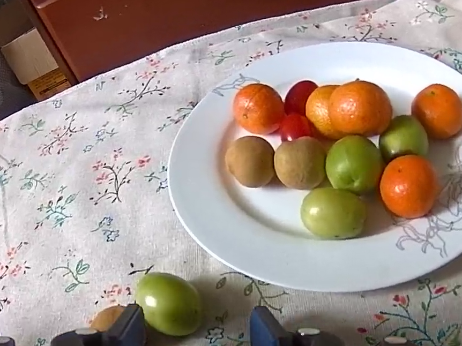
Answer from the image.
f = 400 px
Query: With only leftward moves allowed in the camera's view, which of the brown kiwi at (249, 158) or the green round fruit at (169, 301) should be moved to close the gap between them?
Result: The brown kiwi
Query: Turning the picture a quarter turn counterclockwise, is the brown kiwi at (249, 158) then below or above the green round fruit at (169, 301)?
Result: Above
